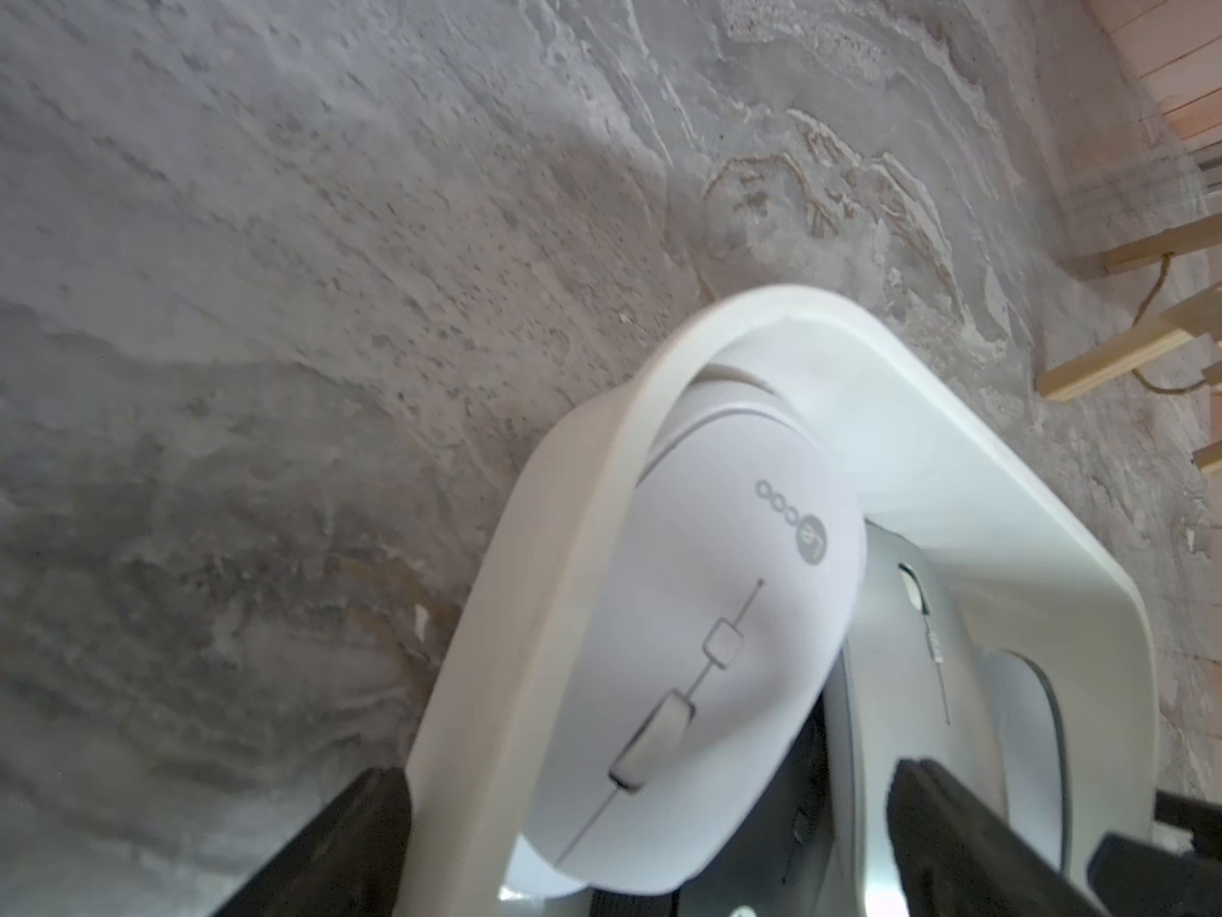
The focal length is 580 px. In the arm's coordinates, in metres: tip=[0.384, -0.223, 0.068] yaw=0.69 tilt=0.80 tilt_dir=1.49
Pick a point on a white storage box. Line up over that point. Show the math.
White storage box: at (1010, 554)
Where the gripper would land: (522, 697)
Gap right in the image ≈ 0.135 m
Gap up in the image ≈ 0.029 m
Image right, in the arm's axes = (cos(yaw), sin(yaw)) = (cos(0.69), sin(0.69)) = (0.771, 0.637)
Image up, in the arm's axes = (-sin(yaw), cos(yaw)) = (-0.637, 0.771)
Move = gap right × image right + gap up × image up = 0.135 × (0.771, 0.637) + 0.029 × (-0.637, 0.771) = (0.086, 0.108) m
Target = tip + move = (0.384, -0.223) + (0.086, 0.108) = (0.470, -0.115) m
Length of the move = √(0.086² + 0.108²) = 0.138 m
Lined up before the move (within 0.02 m)? 0.138 ≥ 0.02, so no
